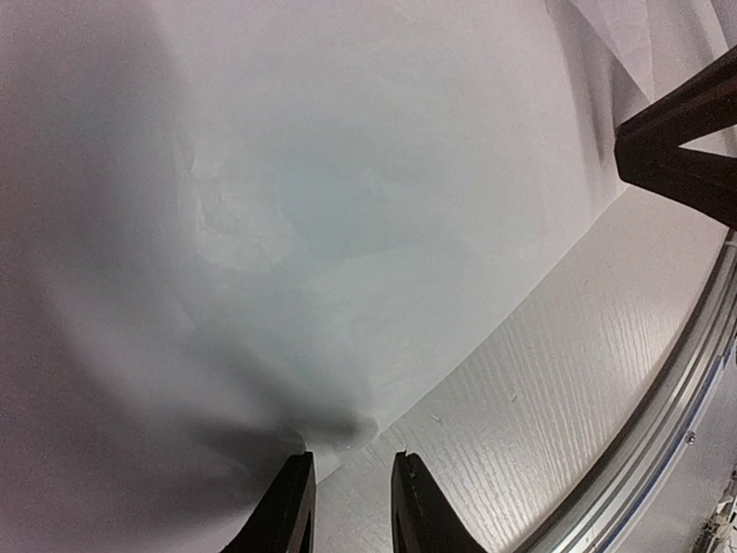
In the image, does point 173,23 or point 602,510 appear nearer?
point 173,23

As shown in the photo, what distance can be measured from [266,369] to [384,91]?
85 mm

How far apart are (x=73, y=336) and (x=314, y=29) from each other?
10.5cm

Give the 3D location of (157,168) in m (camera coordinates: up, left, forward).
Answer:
(0.025, 0.049, 0.085)

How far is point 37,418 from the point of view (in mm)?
75

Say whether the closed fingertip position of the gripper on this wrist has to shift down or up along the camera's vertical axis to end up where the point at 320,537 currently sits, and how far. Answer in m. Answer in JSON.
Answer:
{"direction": "down", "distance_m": 0.039}

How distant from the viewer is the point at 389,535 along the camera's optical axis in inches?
4.81

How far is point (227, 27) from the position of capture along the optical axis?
0.289 feet

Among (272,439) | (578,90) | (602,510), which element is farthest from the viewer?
(602,510)

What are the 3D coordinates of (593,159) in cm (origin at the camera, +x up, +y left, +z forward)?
(5.0, -10.6, 15.1)

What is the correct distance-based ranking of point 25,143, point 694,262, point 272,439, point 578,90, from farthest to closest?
point 694,262, point 578,90, point 272,439, point 25,143

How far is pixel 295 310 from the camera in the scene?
10.2 centimetres

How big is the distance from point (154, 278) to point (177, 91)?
0.155ft

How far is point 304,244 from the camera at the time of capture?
0.335 ft

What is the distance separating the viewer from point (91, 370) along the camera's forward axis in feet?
0.267

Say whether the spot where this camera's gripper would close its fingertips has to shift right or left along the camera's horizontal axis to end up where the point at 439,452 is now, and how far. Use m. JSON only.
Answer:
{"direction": "right", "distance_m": 0.028}

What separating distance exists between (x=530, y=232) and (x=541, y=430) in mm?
87

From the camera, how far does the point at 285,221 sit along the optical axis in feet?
0.326

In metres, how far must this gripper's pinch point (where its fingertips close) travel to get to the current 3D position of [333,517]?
0.037

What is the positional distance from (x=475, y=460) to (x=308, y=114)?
134mm

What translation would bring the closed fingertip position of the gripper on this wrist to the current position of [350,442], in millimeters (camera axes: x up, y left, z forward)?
(-1, 3, 19)

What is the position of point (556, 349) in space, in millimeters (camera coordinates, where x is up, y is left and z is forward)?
(-34, -83, 148)

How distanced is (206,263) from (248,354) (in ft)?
0.085

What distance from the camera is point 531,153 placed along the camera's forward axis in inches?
5.24

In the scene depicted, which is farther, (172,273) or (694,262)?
(694,262)

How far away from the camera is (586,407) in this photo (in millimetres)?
163

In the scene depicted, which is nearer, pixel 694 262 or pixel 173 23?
pixel 173 23
